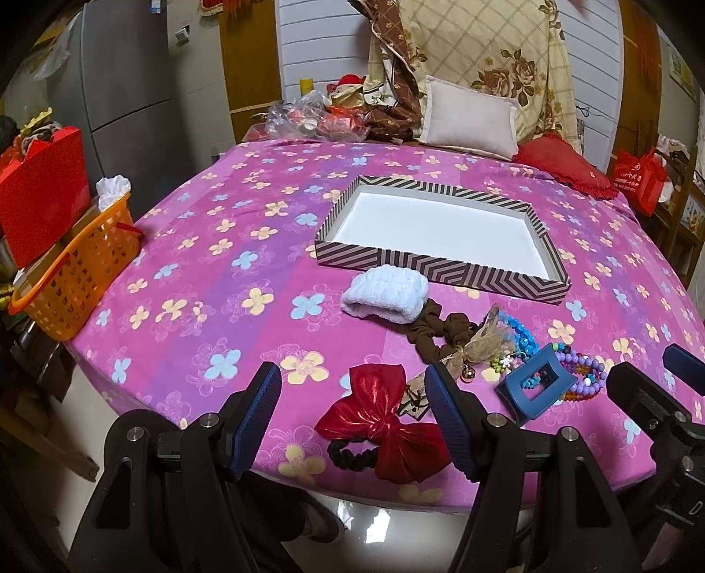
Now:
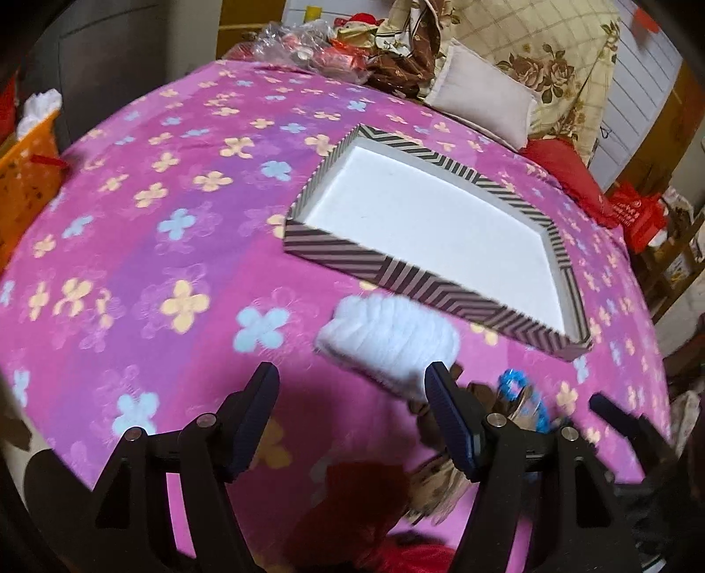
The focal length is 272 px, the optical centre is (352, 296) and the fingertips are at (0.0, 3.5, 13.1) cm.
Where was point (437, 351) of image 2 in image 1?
[408, 286]
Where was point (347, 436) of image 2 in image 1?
[365, 358]
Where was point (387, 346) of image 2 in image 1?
[376, 289]
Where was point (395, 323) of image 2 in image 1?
[380, 277]
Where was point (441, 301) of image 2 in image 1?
[424, 271]
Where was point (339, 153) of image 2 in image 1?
[346, 199]
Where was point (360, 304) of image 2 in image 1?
[362, 275]
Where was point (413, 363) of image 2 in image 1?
[392, 294]
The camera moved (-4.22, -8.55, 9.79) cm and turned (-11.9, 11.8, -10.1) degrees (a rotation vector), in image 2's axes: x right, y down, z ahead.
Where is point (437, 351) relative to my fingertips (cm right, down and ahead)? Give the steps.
Same point in image 1: (408, 286)
Lens distortion: small
With the camera's turn undone = (408, 286) rotated by (11.9, -11.8, 10.1) degrees = (358, 234)
Disparity in y = 234 - 351 = -117 px
Pixels from centre = 234 - 296 = -62 px
Depth = (focal length * move down - pixels from centre * move ahead) / disparity = (272 * (-8.55) - (-62) * 9.79) / (-117) = (-2325.6 - (-606.98)) / (-117) = -1718.62 / (-117) = 14.7 cm
Right of the camera ≈ 4.8 cm
Down from the camera ≈ 3.1 cm
Offset = (right, down, depth) - fingertips = (4.8, 3.1, 14.7) - (0.0, 3.5, 13.1) = (4.8, -0.4, 1.6) cm
Would the fingertips close on that exact spot? no
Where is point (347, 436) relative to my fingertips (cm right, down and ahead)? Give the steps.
Same point in image 1: (365, 358)
Lens distortion: too large to triangulate
Depth ≈ 15.5 cm
Right of the camera ≈ -0.3 cm
Down from the camera ≈ 8.8 cm
Offset = (right, down, depth) - fingertips = (-0.3, 8.8, 15.5) - (0.0, 3.5, 13.1) = (-0.3, 5.3, 2.4) cm
Would the fingertips close on that exact spot? no
